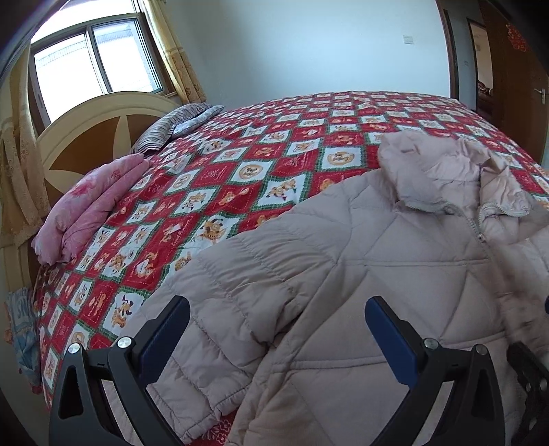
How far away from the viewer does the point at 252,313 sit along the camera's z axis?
163 mm

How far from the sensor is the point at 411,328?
7.2 centimetres

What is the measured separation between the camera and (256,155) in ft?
1.570

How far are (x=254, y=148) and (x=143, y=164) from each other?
1.690 feet

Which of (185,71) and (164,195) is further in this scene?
(185,71)

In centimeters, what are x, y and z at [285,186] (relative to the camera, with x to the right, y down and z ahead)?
(1.5, -8.3, 34.7)

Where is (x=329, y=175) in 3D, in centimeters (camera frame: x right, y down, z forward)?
(9.1, -10.3, 34.1)

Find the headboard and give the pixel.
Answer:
(86, 137)

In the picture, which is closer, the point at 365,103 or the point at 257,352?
the point at 257,352

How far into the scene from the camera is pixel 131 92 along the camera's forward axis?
904 millimetres

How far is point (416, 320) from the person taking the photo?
11.7cm

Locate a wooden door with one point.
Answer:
[515, 86]

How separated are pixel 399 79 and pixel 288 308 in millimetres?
2234

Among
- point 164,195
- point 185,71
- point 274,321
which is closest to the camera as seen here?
point 274,321

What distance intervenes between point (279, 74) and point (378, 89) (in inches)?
37.64

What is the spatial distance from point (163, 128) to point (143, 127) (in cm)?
32.7

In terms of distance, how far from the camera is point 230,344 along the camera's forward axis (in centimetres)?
15.8

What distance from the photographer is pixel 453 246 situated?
16.2 cm

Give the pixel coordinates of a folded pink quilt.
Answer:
[93,202]

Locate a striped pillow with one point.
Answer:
(172,127)

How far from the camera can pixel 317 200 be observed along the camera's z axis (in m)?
0.259

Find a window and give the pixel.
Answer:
(93, 62)
